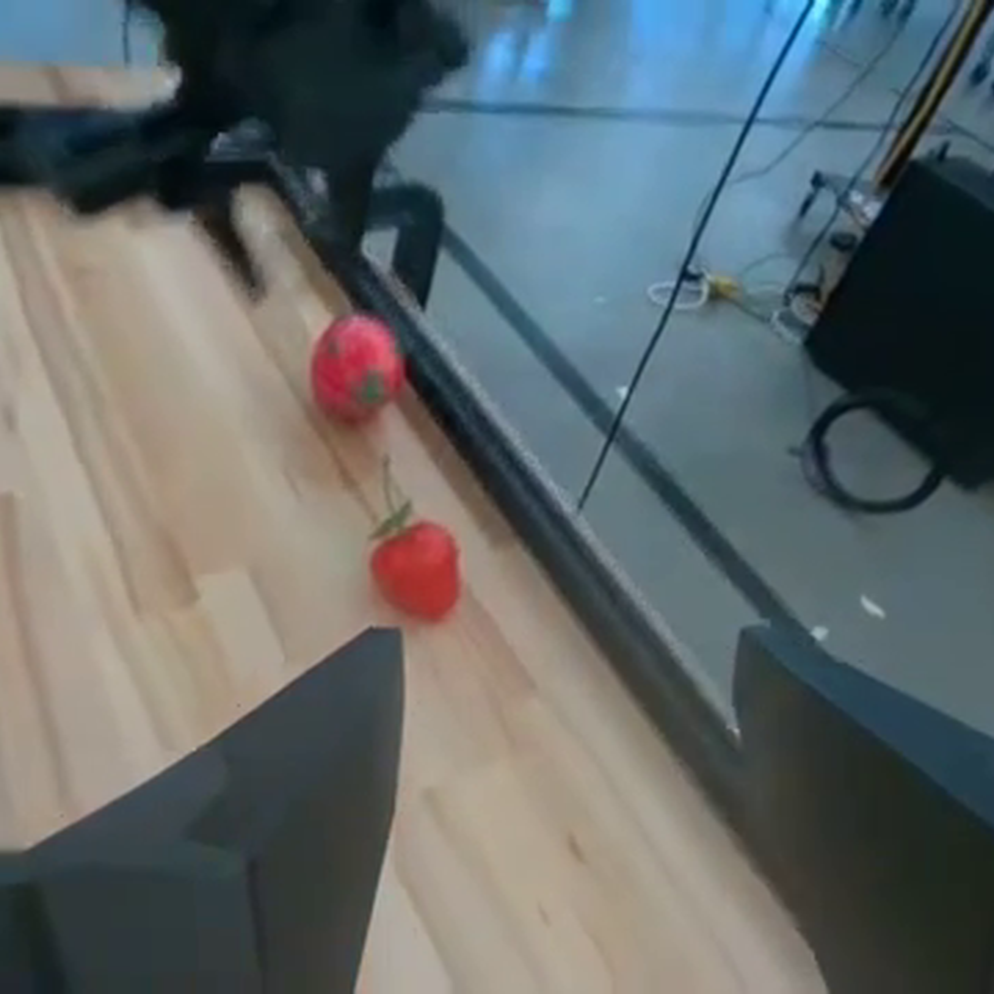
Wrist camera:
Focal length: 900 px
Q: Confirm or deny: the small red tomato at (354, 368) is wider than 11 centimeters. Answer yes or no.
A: No
